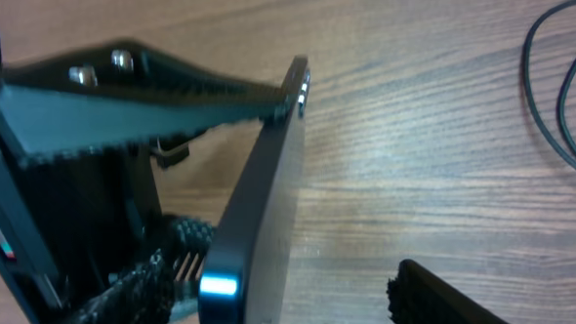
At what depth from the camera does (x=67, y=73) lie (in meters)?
0.084

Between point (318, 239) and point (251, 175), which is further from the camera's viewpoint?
point (318, 239)

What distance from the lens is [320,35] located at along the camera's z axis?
1.111 feet

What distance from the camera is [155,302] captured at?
0.082m

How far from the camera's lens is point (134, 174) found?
5.79 inches

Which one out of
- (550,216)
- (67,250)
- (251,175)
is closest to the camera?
(251,175)

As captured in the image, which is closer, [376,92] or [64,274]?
[64,274]

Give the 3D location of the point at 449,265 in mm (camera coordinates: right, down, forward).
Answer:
(142, 92, 278)

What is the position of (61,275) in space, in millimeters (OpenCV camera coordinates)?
(-80, 40, 110)

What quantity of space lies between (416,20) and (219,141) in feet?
0.789

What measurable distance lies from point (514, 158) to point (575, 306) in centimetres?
12.4

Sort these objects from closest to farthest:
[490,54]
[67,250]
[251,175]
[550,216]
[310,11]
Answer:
[251,175]
[67,250]
[550,216]
[490,54]
[310,11]

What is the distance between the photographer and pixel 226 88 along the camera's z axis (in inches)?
4.33

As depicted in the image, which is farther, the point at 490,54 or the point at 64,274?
the point at 490,54

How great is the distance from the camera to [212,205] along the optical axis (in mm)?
345

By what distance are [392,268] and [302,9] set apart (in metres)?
0.285

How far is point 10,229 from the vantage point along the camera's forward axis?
3.90 inches

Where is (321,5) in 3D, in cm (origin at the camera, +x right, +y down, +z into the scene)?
(3.7, -17.1, 34.3)

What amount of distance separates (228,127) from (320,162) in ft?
0.365

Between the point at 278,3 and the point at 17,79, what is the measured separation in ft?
1.074

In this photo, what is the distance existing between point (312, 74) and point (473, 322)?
11.82 inches

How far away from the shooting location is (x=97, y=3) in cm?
43.3

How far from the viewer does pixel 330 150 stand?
319 millimetres
